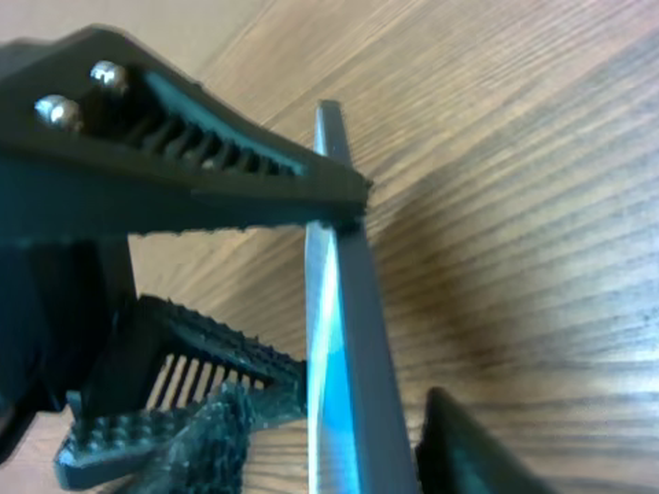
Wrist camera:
<question>If you measured from the camera, how much farther would pixel x=500, y=166 be than pixel x=186, y=353?</question>
<answer>Depth-wise, pixel x=500, y=166 exceeds pixel x=186, y=353 by 3.0 cm.</answer>
<question>What is the depth value of pixel x=265, y=280?</question>
<answer>The z-distance from the camera to pixel x=265, y=280 is 28.6 cm.</answer>
<question>Tell me the distance from the camera to pixel x=566, y=109.</question>
<answer>Relative to the camera, pixel x=566, y=109 sits at a depth of 17.8 cm.</answer>
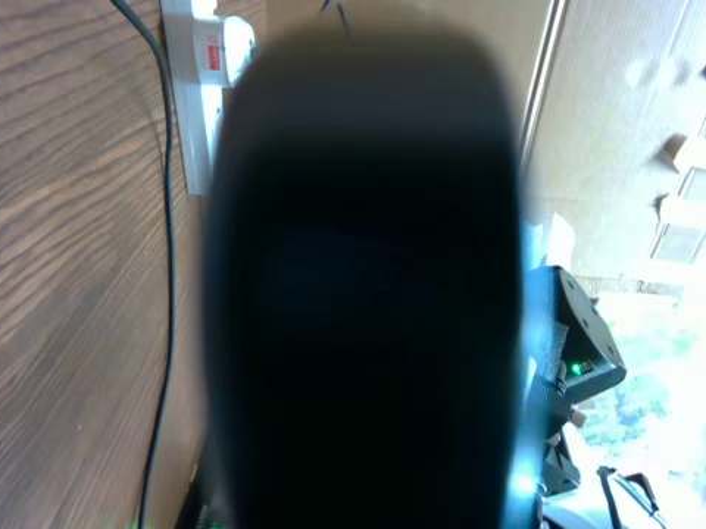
<question>If you measured from the camera, how much farther would pixel x=690, y=269 be than pixel x=27, y=177?</question>
<answer>Depth-wise, pixel x=690, y=269 exceeds pixel x=27, y=177 by 72.7 cm.</answer>
<question>What is the depth value of pixel x=580, y=216?</question>
<answer>The z-distance from the camera to pixel x=580, y=216 is 90.2 cm.</answer>
<question>Tell me the distance from the camera to pixel x=9, y=359.</question>
<answer>Relative to the camera, pixel x=9, y=359 sits at a depth of 22.8 cm.</answer>
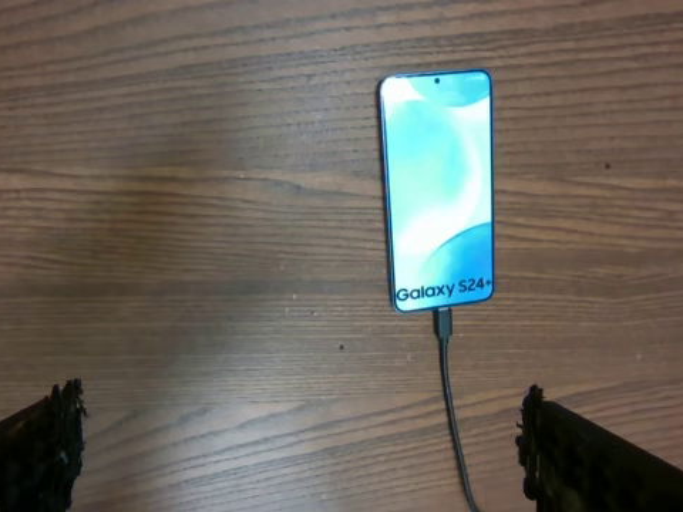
<question>What is the depth value of pixel x=182, y=421?</question>
<answer>The z-distance from the camera to pixel x=182, y=421 is 31.7 cm.</answer>
<question>Tell me the distance from the camera to pixel x=312, y=319.</question>
<answer>Relative to the camera, pixel x=312, y=319 sits at a depth of 32.2 cm.</answer>
